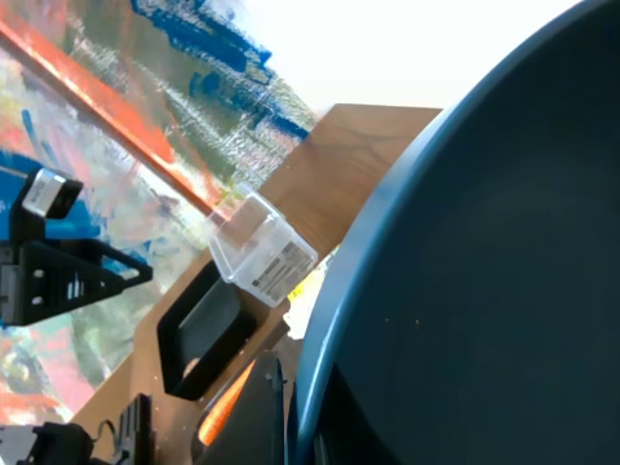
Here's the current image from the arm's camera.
Identify whichever of the surface at <128, 258> and the surface at <69, 131> lies farther from the camera. Tell me briefly.
The surface at <69, 131> lies farther out.
depth check: the surface at <234, 63> beyond the surface at <439, 357>?
yes
Depth reading at the surface at <38, 366> in centimetres? Tell me briefly.
It's about 106.3 cm away.
please estimate depth for the surface at <456, 364>
(Unit: centimetres) Tell me briefly.
It's 13.5 cm away.
Find the depth of the surface at <580, 128>. (Unit: centimetres) Tell me briefly.
13.4 cm from the camera.
